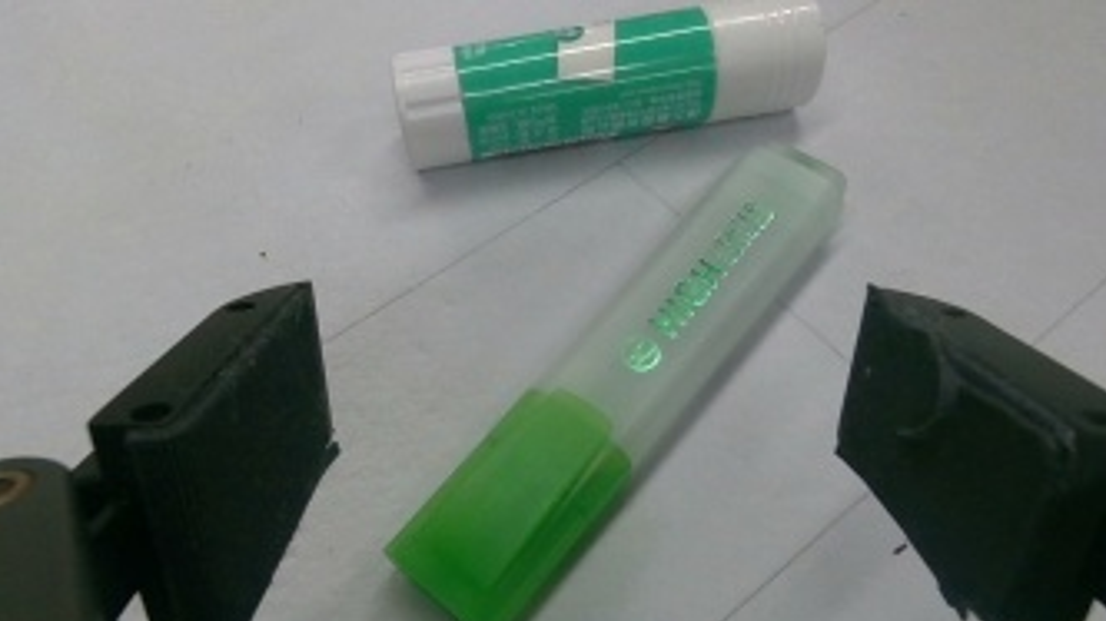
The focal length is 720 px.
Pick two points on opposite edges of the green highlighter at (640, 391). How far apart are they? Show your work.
Physical size ≈ 2.3 cm
Edges: (581, 338), (675, 422)
Size in pixels = sqrt((675 - 581)^2 + (422 - 338)^2) = 126 px
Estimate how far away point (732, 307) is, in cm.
13.8
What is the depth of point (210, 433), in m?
0.074
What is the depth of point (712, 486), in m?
0.135
